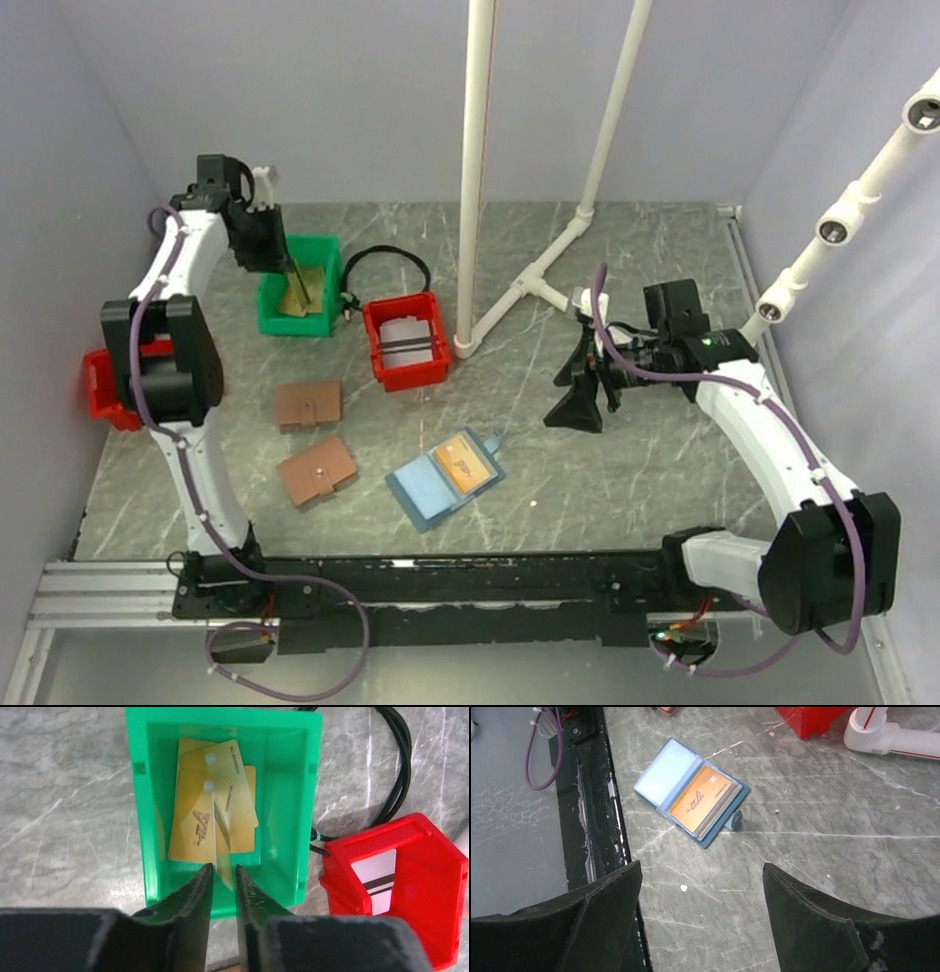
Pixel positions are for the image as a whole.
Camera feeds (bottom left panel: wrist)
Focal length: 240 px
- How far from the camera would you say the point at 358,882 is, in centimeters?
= 22.3
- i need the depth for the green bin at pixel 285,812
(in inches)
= 7.7
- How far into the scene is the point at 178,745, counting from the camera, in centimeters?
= 20.9
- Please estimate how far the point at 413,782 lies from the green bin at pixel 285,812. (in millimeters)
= 200
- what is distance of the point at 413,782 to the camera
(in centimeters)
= 28.3
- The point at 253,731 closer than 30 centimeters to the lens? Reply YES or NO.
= YES
